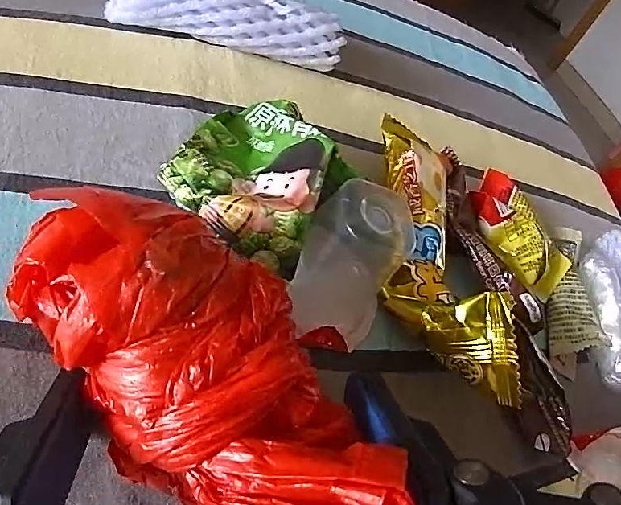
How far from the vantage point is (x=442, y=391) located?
0.167 metres

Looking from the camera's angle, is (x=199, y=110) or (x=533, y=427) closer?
(x=533, y=427)

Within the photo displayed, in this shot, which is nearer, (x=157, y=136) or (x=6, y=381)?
(x=6, y=381)

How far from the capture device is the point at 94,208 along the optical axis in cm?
9.5

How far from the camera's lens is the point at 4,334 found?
0.364 ft

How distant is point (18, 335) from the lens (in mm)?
113

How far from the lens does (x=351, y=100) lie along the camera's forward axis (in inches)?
9.44

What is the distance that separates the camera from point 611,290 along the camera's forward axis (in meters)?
0.215

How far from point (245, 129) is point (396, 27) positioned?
21.4 centimetres

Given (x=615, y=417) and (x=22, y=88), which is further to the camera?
(x=615, y=417)

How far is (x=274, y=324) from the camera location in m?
0.100

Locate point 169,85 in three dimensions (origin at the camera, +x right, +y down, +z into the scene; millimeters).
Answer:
(-57, -69, 190)

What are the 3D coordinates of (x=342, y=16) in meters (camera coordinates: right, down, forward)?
(0.025, -0.152, 0.297)

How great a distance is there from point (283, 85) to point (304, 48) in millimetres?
20

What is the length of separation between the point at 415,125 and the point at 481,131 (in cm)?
6.0

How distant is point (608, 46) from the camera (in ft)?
6.617

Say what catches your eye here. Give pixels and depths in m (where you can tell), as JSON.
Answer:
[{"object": "green snack packet", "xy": [261, 174], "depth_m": 0.150}, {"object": "crumpled red plastic bag", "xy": [204, 367], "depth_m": 0.089}, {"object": "clear plastic cup", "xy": [349, 263]}]

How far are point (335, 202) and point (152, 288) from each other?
61 mm
